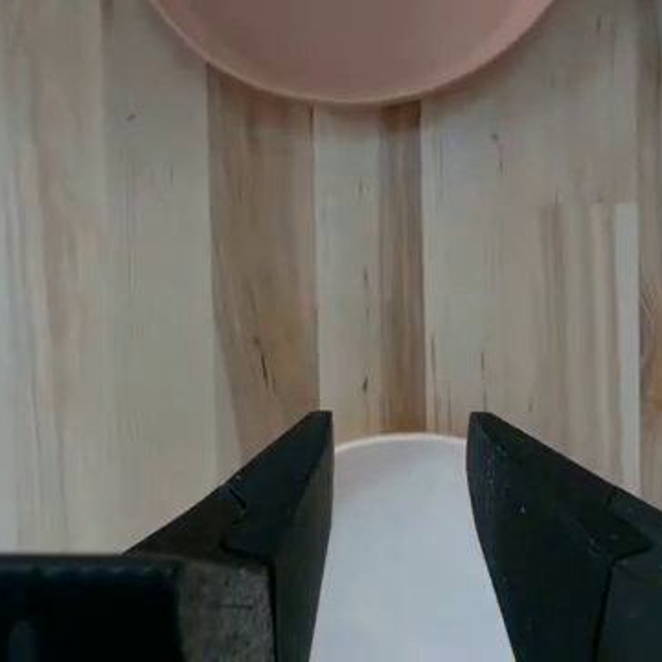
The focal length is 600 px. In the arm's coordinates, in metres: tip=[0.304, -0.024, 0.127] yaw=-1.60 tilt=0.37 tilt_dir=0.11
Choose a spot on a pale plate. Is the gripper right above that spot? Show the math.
Pale plate: at (394, 550)
Going straight down, the gripper lands at: (397, 387)
Offset right in the image ≈ -0.001 m
Offset up in the image ≈ -0.068 m
Image right, in the arm's axes = (cos(yaw), sin(yaw)) = (cos(-1.60), sin(-1.60)) = (-0.029, -1.000)
Image up, in the arm's axes = (-sin(yaw), cos(yaw)) = (1.000, -0.029)
Move = offset right × image right + offset up × image up = -0.001 × (-0.029, -1.000) + (-0.068) × (1.000, -0.029) = (-0.068, 0.003) m
Target = tip + move = (0.304, -0.024) + (-0.068, 0.003) = (0.236, -0.021) m
Length of the move = √((-0.068)² + 0.003²) = 0.068 m
Lined up (within 0.02 m)? 0.068 ≥ 0.02, so no
